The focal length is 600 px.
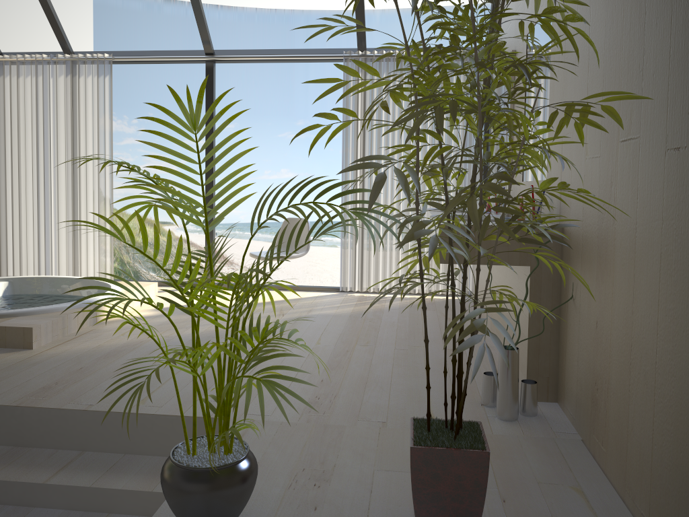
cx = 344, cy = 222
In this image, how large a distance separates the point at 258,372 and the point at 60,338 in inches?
101

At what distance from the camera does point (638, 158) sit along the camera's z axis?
5.68ft

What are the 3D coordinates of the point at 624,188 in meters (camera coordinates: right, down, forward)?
(0.87, -0.11, 1.85)

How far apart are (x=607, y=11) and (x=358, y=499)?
1790 mm

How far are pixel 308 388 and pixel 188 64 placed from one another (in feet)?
44.6

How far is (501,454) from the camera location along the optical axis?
2.09 m

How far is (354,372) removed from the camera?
3002mm

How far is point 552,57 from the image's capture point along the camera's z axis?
2839 millimetres

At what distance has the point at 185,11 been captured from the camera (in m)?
14.8

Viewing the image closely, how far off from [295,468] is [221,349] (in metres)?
0.71

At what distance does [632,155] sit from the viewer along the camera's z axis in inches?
70.3

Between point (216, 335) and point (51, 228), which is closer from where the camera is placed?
point (216, 335)

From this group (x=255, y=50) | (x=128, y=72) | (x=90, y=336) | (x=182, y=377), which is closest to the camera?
(x=182, y=377)

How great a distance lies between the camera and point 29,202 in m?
5.51

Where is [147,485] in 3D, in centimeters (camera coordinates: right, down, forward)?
(-72, 96, 218)

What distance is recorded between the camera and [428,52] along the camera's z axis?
1.36m

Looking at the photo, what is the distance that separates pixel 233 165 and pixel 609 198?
14.0 m

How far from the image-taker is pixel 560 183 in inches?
49.6

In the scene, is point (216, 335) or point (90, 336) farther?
point (90, 336)

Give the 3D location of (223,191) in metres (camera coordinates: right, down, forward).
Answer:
(-0.31, -0.08, 1.52)

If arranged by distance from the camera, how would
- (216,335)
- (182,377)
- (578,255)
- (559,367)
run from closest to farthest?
1. (216,335)
2. (578,255)
3. (559,367)
4. (182,377)

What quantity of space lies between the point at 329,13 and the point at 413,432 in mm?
15020

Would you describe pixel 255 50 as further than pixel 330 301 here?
Yes
